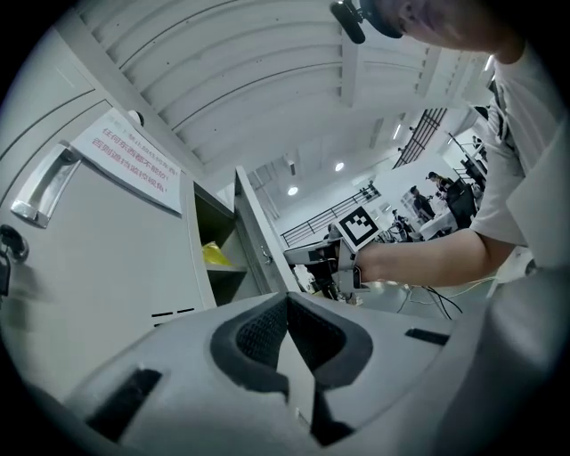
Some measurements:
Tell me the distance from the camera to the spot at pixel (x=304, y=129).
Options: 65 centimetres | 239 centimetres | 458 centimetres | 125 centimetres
125 centimetres
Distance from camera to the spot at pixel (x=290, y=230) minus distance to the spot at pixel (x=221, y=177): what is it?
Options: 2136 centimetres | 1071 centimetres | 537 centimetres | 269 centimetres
537 centimetres
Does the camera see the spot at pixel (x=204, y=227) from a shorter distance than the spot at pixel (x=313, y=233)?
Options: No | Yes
Yes
